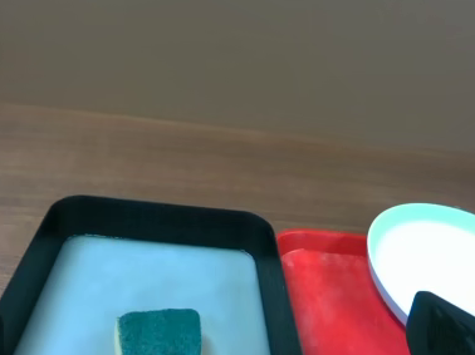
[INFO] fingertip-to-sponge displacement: 3 centimetres left / 13 centimetres down / 11 centimetres forward
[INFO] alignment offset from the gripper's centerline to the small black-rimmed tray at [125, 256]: 7 centimetres left / 15 centimetres down
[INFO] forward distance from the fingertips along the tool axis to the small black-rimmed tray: 21 centimetres
